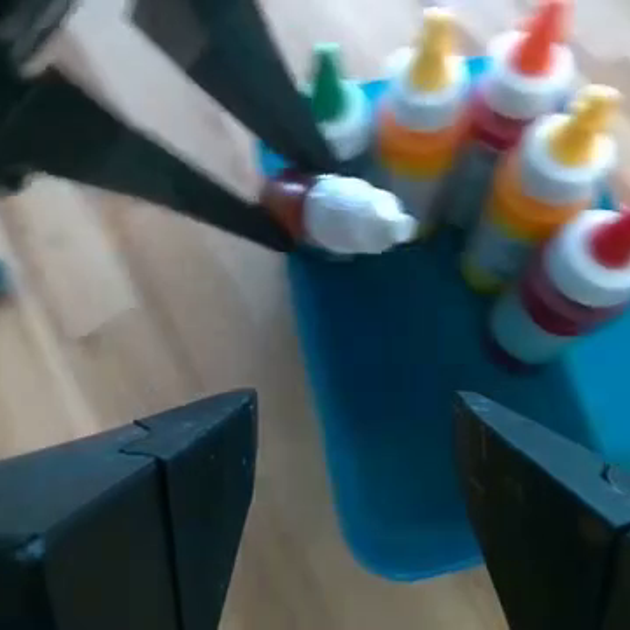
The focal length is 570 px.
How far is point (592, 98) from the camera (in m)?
0.167
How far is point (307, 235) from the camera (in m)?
0.152
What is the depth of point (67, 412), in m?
0.269
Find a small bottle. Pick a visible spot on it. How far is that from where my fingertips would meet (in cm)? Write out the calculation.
Where the fingertips would meet: pixel (363, 413), depth: about 10.9 cm
Small bottle: pixel (599, 263), depth: about 17.5 cm
Ahead = object depth - fingertip depth = 17.5 - 10.9 = 6.6 cm
Right of the fingertips: about 7.9 cm
Down from the fingertips: about -3.5 cm
Distance = sqrt(ahead^2 + right^2 + down^2) = sqrt(6.6^2 + 7.9^2 + (-3.5)^2) = 10.9 cm
